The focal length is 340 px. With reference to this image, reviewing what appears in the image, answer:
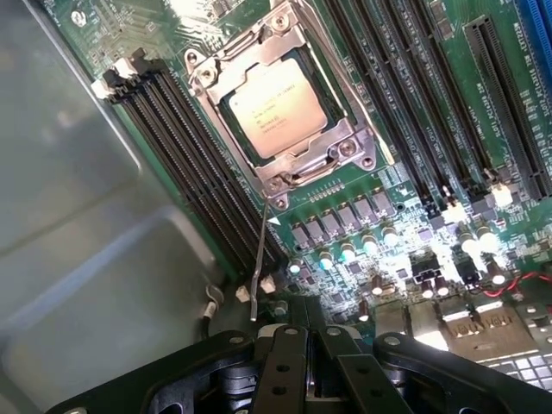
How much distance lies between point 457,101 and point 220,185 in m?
0.133

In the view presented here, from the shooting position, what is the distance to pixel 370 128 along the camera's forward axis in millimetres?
174

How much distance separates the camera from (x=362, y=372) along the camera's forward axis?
0.084 m

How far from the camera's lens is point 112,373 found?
0.149 m

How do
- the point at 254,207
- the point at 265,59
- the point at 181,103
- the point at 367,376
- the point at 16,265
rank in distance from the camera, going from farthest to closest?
the point at 254,207 > the point at 181,103 > the point at 265,59 > the point at 16,265 > the point at 367,376

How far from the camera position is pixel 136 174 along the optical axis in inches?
8.08

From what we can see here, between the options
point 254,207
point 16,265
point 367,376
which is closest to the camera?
point 367,376

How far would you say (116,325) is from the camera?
158 millimetres

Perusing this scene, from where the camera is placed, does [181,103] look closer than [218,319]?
Yes

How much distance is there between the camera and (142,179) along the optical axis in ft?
0.681

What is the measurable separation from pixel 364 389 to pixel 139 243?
5.92 inches

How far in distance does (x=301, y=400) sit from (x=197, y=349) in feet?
0.123

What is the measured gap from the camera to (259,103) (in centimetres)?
17.6

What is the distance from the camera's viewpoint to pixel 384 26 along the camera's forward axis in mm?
153

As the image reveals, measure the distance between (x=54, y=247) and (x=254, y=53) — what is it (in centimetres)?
12.8

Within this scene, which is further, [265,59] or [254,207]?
[254,207]

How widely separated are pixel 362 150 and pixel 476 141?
0.054m

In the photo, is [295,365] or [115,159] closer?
[295,365]

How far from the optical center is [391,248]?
0.201 m

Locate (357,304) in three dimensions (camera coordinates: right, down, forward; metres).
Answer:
(0.054, 0.061, 0.223)

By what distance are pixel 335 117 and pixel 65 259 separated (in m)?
0.144

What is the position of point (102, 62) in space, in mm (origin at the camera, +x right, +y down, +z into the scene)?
(-101, -86, 195)

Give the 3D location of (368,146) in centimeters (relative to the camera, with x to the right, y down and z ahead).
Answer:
(4.9, -3.4, 17.8)
